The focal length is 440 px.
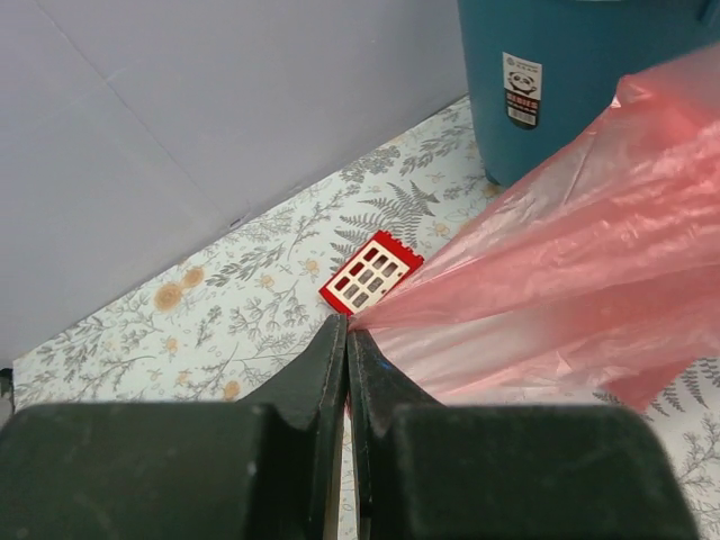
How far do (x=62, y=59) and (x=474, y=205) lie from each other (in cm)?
41.5

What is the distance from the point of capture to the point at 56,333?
1.928 ft

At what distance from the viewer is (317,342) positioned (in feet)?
0.376

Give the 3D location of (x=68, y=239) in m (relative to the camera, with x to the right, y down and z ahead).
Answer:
(-0.317, -0.039, 0.489)

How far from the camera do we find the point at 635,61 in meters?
0.263

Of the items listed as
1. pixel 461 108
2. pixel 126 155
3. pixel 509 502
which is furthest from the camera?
pixel 461 108

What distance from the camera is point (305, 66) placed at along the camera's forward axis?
462mm

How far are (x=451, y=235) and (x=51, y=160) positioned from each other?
41.1 centimetres

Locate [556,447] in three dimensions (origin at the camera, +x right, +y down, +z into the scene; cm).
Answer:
(1.5, 1.2, 3.2)

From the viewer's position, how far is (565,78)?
0.290 meters

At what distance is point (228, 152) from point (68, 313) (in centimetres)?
30.7

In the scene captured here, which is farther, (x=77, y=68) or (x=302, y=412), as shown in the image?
(x=77, y=68)

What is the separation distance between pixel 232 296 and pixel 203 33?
28.3 cm

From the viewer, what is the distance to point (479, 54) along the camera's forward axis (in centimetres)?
33.2

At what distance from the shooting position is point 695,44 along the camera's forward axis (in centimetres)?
25.0

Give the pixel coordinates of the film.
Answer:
(561, 271)

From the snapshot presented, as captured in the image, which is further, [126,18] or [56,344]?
[56,344]

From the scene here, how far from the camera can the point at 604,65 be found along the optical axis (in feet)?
0.888
